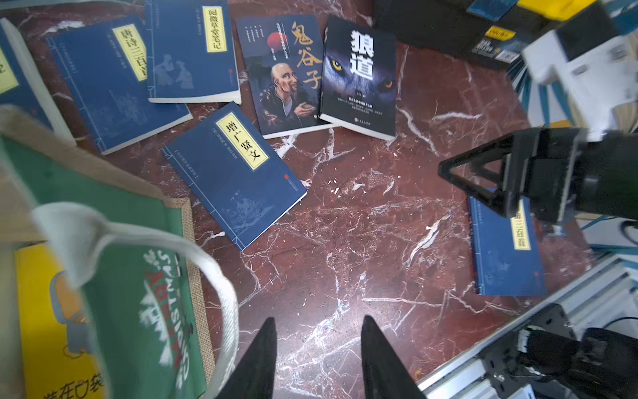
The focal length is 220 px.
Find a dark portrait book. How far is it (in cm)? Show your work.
Pixel: (282, 43)
Opposite edges: (249, 79), (322, 66)
Span in pixels = √((322 − 249)² + (79 − 66)²) = 74 px
Physical span ≈ 13.2 cm
Distance = focal length × physical span / span in pixels = 220 × 13.2 / 74 = 39.2 cm
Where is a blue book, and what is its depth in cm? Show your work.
Pixel: (233, 171)
Opposite edges: (196, 126), (275, 222)
Span in pixels = √((275 − 196)² + (222 − 126)²) = 124 px
Physical span ≈ 18.5 cm
Distance = focal length × physical span / span in pixels = 220 × 18.5 / 124 = 32.8 cm
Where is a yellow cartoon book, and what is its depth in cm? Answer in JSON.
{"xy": [63, 374], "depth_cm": 23.1}
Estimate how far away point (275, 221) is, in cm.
35.2
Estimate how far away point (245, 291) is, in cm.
32.4
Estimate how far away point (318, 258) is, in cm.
35.5
